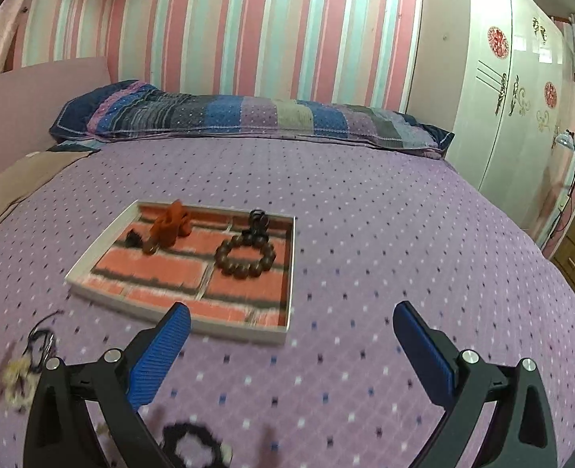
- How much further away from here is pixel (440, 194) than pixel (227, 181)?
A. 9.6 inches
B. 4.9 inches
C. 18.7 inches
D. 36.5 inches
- B.
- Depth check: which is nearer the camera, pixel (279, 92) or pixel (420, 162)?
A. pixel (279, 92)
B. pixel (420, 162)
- B.
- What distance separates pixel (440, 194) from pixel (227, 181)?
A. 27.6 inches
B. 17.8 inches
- A.
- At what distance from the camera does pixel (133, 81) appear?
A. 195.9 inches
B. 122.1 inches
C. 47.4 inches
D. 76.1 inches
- C.
